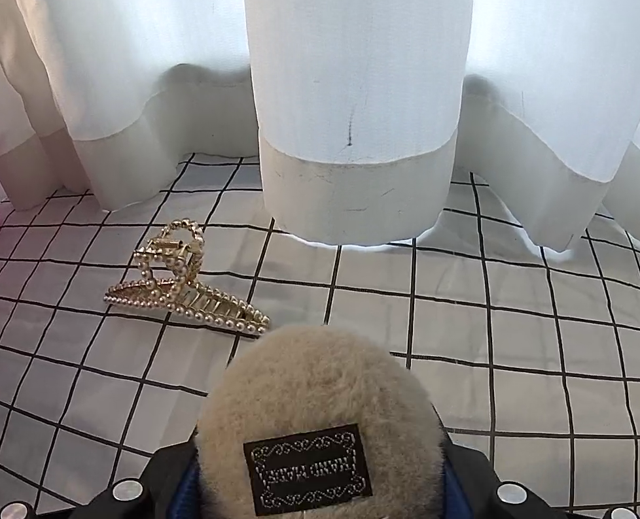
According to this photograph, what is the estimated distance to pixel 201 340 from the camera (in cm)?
21.7

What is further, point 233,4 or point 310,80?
point 233,4

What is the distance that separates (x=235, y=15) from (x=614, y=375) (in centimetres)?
33.6

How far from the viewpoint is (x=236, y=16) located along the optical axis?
0.785ft

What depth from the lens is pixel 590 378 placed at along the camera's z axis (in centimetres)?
18.9

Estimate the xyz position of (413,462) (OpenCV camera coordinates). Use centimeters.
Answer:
(2.1, 4.3, 7.8)

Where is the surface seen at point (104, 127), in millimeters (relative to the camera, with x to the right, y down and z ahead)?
(-147, -96, 240)

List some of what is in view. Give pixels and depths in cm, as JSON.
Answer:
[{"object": "white curtain", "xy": [356, 72], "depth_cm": 16.4}, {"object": "checked bedsheet", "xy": [579, 366], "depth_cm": 19.5}]

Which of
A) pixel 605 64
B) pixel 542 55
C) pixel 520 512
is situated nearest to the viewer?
pixel 520 512

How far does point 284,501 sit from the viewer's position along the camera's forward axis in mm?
71

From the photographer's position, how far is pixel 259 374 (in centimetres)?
8.8

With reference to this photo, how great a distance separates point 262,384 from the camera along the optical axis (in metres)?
0.086

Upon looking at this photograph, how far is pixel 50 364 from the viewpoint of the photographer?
0.209 meters

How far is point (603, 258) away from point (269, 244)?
0.244 m

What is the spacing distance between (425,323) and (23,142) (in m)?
0.357

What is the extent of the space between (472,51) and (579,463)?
260mm

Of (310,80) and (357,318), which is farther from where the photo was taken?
(357,318)

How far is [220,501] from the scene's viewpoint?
74 millimetres
